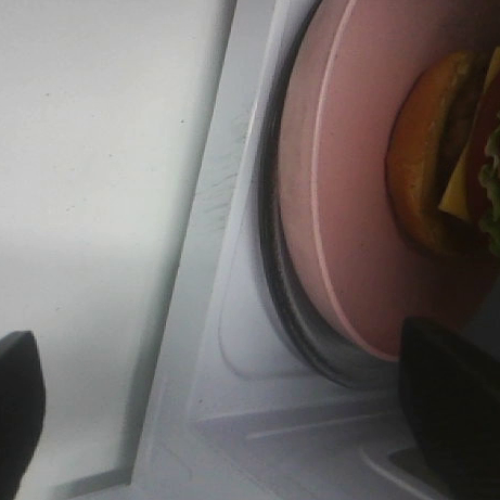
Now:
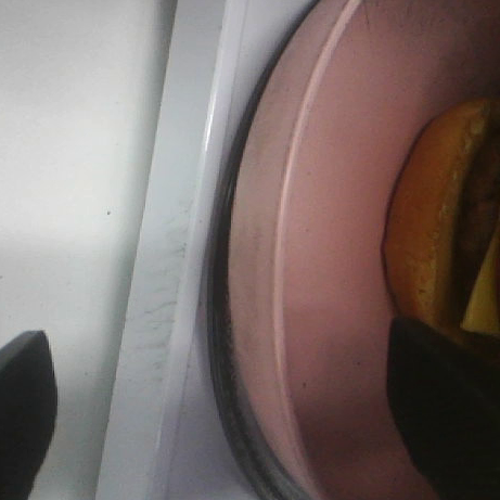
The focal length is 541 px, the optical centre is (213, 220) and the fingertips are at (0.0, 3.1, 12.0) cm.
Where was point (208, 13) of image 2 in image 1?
out of view
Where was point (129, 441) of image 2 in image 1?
[195, 276]
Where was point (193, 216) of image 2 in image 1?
[252, 114]
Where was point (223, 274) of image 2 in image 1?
[274, 151]
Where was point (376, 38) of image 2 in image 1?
out of view
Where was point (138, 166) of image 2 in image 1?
[205, 88]
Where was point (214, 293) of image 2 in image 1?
[263, 172]
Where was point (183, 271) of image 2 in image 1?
[243, 153]
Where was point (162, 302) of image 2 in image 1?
[226, 175]
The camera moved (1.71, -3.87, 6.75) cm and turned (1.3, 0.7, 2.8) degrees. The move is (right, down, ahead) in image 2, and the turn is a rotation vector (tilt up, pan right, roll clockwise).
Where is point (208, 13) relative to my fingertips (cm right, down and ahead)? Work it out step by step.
Same point in image 1: out of view, so can't triangulate
Estimated depth ≈ 16.6 cm
Right of the camera = (x - centre x) * depth / focal length = (208 - 213) * 16.6 / 541 = -0.2 cm
Down from the camera = (y - centre y) * depth / focal length = (13 - 220) * 16.6 / 541 = -6.4 cm
Offset = (right, down, depth) - fingertips = (-0.2, -6.4, 16.6) - (0.0, 3.1, 12.0) = (-0.2, -9.5, 4.6) cm
Would the fingertips close on that exact spot? no
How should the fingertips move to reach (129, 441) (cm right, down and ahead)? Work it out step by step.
Same point in image 1: (195, 276)
Lens distortion: small
With the camera's turn undone = (195, 276) rotated by (-1.3, -0.7, -2.8) degrees = (191, 289)
Shift in y = 289 - 441 = -152 px
Pixels from centre = 289 - 220 = 69 px
Depth = (focal length * move down - pixels from centre * move ahead) / shift = (541 * (-3.87) - 69 * 6.75) / (-152) = (-2093.67 - 465.75) / (-152) = -2559.42 / (-152) = 16.8 cm
Right of the camera = (x - centre x) * depth / focal length = (129 - 213) * 16.8 / 541 = -2.6 cm
Down from the camera = (y - centre y) * depth / focal length = (441 - 220) * 16.8 / 541 = 6.9 cm
Offset = (right, down, depth) - fingertips = (-2.6, 6.9, 16.8) - (0.0, 3.1, 12.0) = (-2.6, 3.8, 4.8) cm
Would the fingertips close on that exact spot? no
